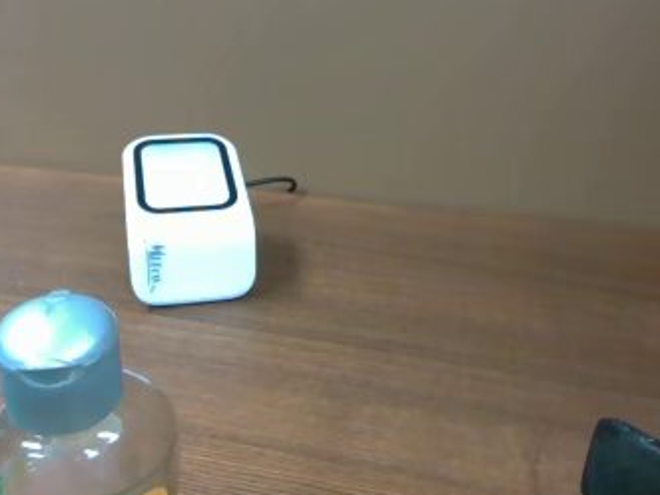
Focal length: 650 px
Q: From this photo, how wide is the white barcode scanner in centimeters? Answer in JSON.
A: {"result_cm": 9.0}
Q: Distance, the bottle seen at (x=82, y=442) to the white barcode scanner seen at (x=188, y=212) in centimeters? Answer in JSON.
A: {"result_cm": 30.2}
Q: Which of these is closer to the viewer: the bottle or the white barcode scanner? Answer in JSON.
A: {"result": "bottle"}
